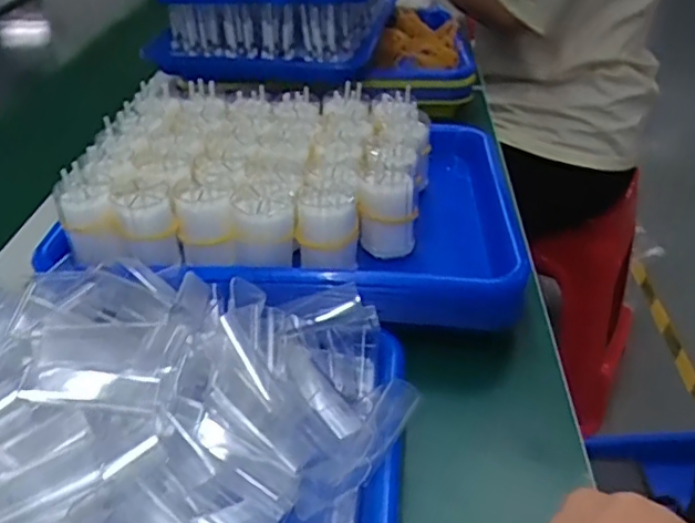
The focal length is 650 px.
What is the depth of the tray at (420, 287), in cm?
51.7
